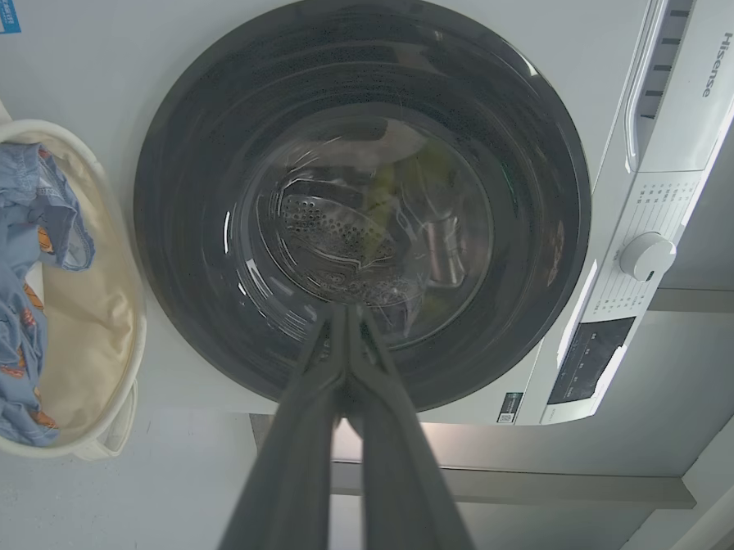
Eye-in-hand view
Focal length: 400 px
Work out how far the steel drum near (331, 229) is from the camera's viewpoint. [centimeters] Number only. 50.5
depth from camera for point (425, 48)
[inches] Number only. 13.5
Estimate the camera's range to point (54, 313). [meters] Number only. 0.474
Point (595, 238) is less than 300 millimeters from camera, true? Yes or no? no
